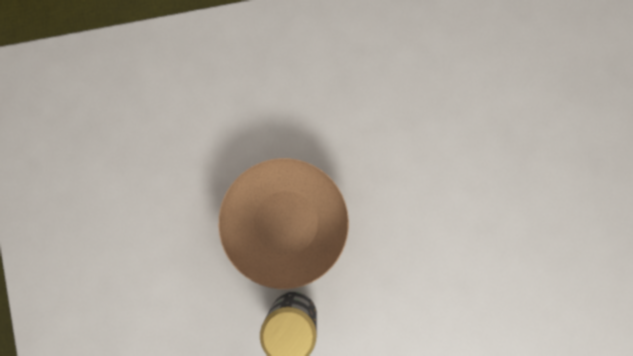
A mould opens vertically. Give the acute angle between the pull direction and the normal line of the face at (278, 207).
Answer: 0 deg
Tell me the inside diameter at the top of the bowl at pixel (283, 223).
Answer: 13.6 centimetres
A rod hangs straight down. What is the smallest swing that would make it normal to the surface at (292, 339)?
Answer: 0 deg
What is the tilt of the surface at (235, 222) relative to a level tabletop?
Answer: 45 deg
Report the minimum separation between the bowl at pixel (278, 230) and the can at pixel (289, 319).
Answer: 0.8 centimetres
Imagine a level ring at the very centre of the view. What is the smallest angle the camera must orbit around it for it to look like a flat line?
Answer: 86 deg
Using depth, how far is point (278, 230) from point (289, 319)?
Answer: 15.3 centimetres
